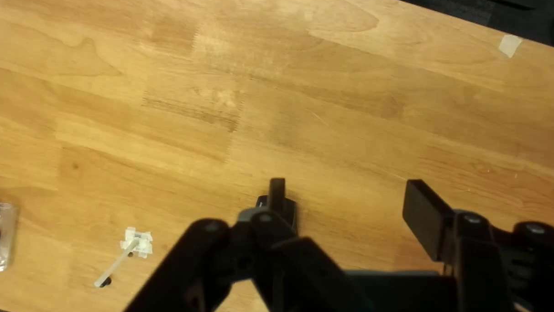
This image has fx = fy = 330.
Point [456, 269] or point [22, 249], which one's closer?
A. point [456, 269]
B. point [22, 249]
A. point [456, 269]
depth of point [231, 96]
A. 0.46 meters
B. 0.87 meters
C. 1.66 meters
A. 0.46 meters
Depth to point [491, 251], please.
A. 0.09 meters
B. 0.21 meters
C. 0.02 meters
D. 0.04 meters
A. 0.09 meters
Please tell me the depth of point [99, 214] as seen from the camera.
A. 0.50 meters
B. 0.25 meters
A. 0.50 meters
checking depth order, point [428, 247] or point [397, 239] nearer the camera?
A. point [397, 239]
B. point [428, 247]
B. point [428, 247]
